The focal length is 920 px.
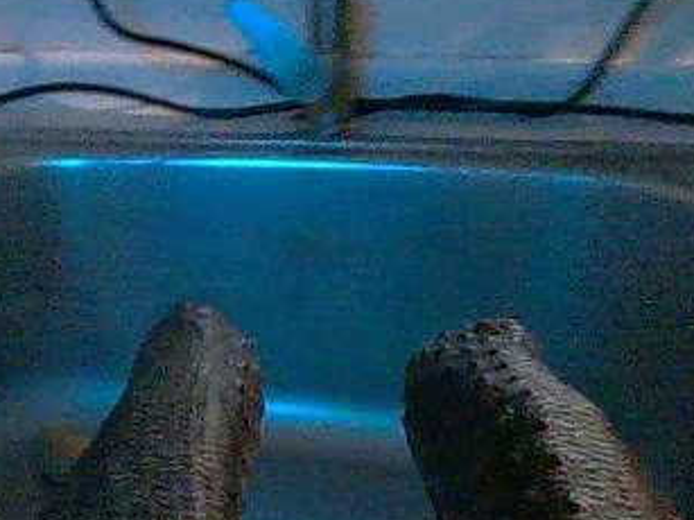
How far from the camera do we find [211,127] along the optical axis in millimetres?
522

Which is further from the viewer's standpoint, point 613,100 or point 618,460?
point 613,100

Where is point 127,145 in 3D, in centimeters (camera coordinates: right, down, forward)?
(-12.3, -6.3, 49.7)

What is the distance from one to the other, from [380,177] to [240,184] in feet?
0.243

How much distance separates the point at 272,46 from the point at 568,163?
0.536 feet

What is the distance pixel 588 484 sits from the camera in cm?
7.0

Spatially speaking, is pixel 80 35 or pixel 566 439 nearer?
pixel 566 439

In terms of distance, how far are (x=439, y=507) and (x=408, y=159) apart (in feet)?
1.264

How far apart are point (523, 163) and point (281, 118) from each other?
14.4 centimetres

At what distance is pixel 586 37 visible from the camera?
0.528 metres

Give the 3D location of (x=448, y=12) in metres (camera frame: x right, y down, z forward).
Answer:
(0.057, -0.142, 0.529)

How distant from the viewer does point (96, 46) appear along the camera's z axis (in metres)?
0.550

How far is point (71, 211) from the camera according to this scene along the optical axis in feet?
1.597

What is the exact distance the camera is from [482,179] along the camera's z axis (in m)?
0.464

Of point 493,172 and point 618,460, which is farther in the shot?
point 493,172

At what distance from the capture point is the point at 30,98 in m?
0.559

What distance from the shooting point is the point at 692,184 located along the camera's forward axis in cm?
44.1
